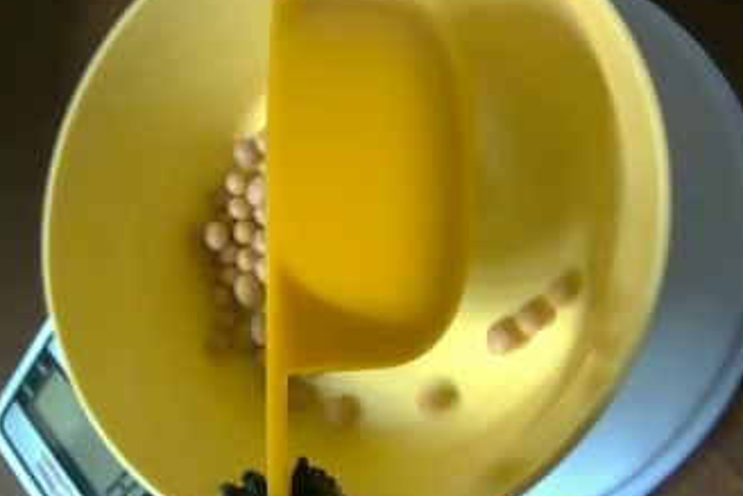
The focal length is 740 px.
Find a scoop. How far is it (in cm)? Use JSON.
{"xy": [368, 157], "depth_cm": 9.9}
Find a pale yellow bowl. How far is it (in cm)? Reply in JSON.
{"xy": [433, 469], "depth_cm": 14.0}
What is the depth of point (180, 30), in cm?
15.7
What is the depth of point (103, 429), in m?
0.145
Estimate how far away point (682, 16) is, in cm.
18.1
